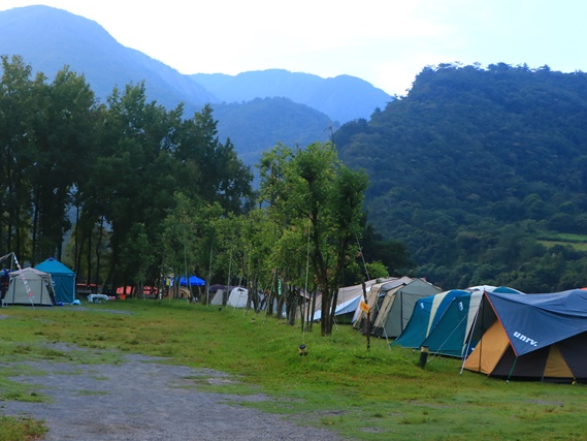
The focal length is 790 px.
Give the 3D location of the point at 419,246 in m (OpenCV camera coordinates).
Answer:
(11.37, 2.35, 72.39)

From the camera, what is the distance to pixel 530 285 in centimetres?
5776

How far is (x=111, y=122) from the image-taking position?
4991 centimetres

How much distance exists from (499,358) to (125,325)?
13609 millimetres

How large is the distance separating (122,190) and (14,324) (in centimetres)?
2764

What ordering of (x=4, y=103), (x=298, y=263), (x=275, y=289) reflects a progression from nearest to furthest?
1. (x=298, y=263)
2. (x=275, y=289)
3. (x=4, y=103)

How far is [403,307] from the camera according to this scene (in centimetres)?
2288

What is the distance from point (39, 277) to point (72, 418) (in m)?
30.6

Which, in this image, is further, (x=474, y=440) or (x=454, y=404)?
(x=454, y=404)

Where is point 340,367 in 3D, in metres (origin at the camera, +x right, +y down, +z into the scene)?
(0.81, 2.53, 13.68)

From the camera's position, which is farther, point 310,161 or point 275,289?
point 275,289

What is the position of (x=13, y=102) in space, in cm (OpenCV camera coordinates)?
(-1602, -674, 4432)

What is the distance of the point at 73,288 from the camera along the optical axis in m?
41.0

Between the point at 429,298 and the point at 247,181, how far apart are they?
39457mm

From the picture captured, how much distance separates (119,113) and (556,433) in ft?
154

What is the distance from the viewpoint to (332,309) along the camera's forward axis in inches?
822

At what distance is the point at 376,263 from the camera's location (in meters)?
37.4

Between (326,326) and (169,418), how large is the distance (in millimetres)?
11142

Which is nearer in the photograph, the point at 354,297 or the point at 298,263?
the point at 298,263

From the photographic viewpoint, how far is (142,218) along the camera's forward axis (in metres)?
49.8

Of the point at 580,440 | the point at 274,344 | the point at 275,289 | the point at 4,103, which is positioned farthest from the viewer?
the point at 4,103

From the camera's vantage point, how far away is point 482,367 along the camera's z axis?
14856 millimetres

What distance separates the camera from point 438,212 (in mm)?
79599
